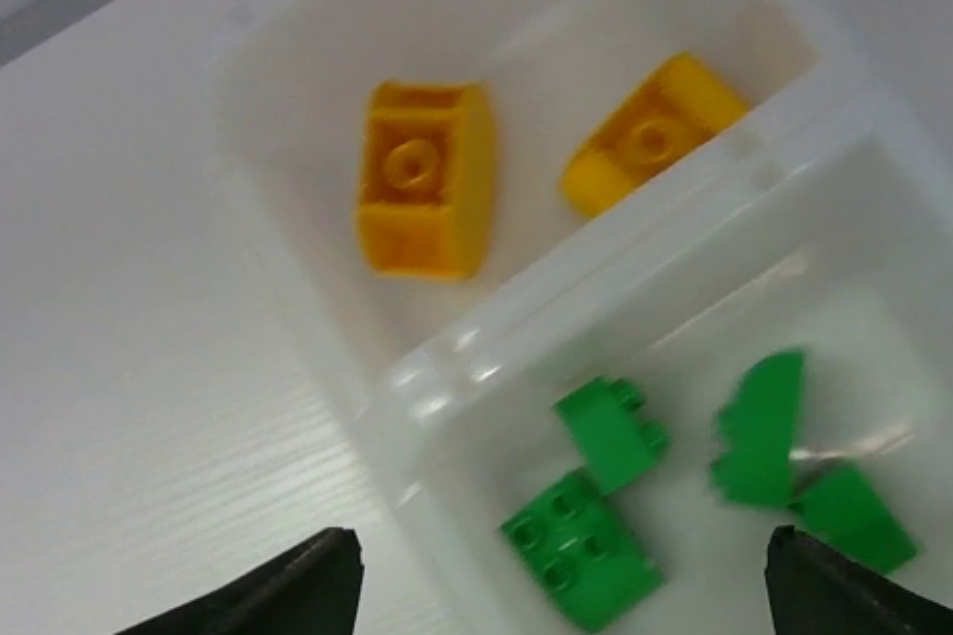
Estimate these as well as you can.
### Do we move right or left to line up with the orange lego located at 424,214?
left

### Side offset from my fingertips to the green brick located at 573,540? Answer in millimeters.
right 4 mm

